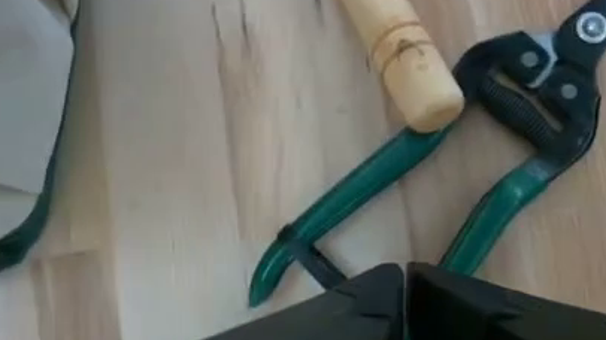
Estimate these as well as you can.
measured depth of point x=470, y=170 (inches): 5.9
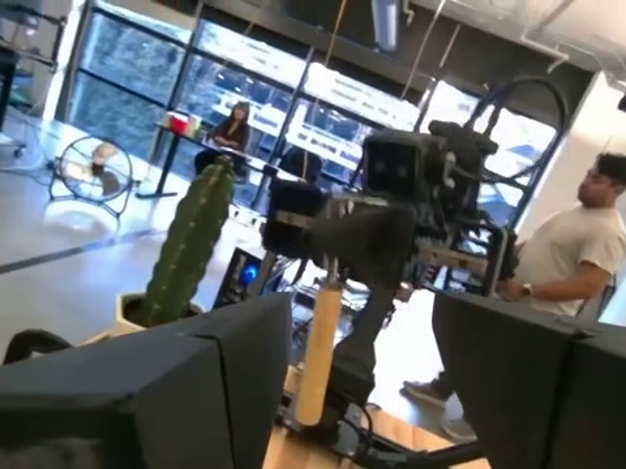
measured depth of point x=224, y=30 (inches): 176.5
